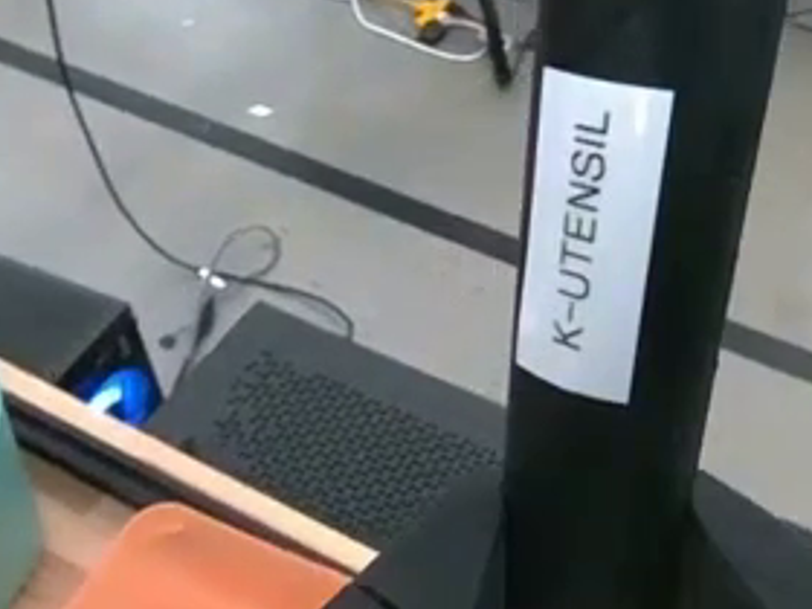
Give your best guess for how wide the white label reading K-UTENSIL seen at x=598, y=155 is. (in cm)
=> Around 1cm, I'd say.
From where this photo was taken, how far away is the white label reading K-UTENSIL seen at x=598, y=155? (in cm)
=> Estimated at 8cm.
